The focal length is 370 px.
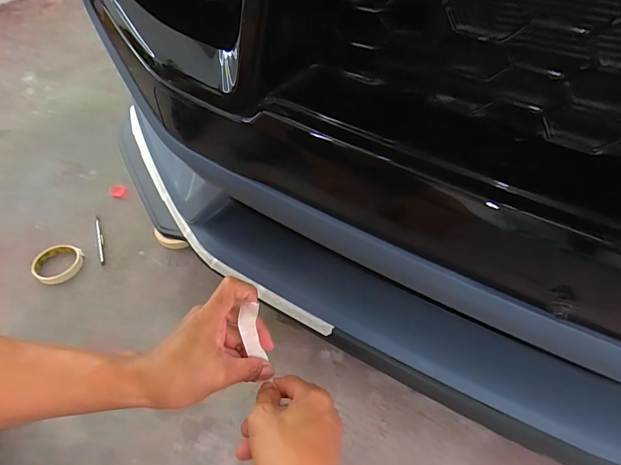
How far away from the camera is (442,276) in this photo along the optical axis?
0.30m

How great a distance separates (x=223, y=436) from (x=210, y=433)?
0.069 ft

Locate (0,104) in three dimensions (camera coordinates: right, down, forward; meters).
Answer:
(-0.939, -0.388, 1.133)

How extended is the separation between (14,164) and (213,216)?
0.78 m

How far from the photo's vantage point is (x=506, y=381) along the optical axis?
0.41m

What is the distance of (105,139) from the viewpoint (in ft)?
3.25

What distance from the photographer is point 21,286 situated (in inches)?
28.83

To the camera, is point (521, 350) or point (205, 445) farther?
point (205, 445)

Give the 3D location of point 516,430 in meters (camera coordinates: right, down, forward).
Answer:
(0.221, 0.213, 0.401)

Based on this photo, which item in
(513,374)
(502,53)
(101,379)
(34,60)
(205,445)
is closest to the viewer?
(502,53)

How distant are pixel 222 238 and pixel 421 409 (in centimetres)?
40.7

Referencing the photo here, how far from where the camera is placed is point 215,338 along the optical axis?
343 mm

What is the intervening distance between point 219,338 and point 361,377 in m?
0.35

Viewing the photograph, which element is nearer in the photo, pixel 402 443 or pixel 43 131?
pixel 402 443

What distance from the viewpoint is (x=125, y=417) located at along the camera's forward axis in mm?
576

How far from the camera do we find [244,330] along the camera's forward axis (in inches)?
14.84

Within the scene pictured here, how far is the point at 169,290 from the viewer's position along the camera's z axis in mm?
722

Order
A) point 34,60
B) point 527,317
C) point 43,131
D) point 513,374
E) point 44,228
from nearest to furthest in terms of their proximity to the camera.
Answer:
point 527,317
point 513,374
point 44,228
point 43,131
point 34,60

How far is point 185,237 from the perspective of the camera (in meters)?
0.56

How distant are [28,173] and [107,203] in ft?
0.87

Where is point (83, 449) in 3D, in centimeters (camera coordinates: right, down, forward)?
(-33.4, 32.0, 55.0)

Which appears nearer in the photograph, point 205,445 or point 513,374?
point 513,374

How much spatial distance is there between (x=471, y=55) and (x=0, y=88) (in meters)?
1.49
